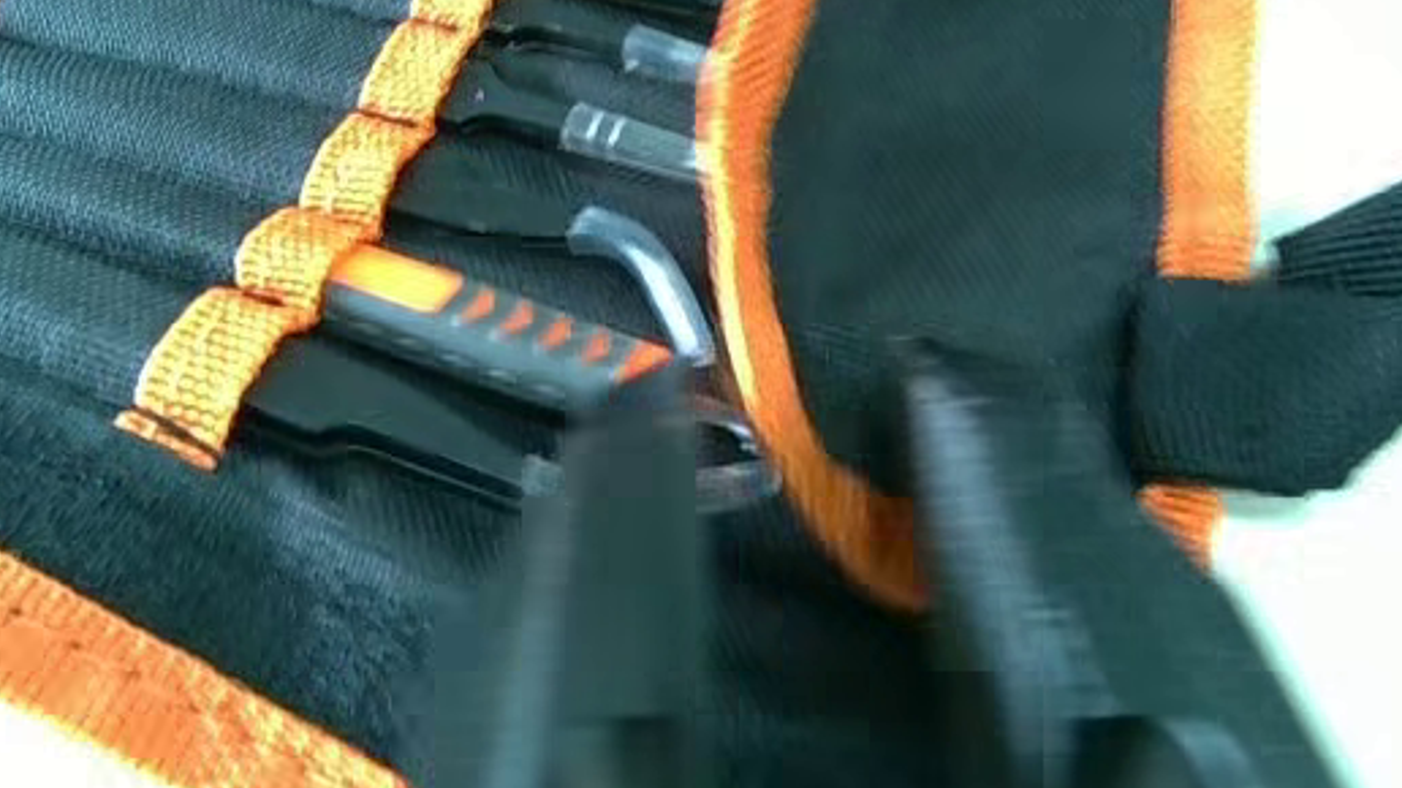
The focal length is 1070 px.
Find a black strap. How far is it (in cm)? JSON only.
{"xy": [1272, 381], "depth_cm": 9.4}
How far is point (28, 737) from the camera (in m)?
0.09
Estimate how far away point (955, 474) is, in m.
0.07
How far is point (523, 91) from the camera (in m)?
0.13
